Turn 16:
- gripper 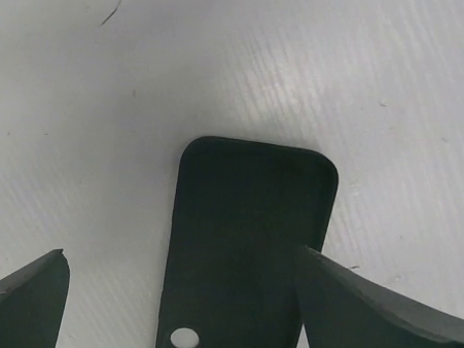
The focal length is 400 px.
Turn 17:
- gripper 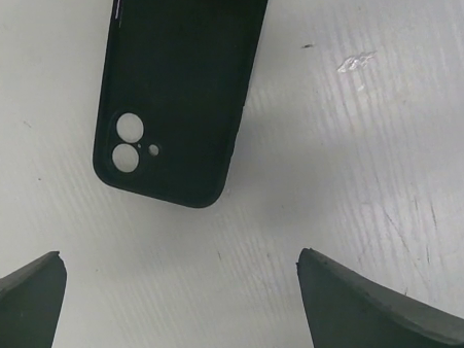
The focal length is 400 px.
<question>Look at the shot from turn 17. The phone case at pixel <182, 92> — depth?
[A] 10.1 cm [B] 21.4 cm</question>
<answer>B</answer>
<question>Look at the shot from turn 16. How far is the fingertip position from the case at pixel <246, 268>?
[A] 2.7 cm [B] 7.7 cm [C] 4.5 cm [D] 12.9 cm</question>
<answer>B</answer>
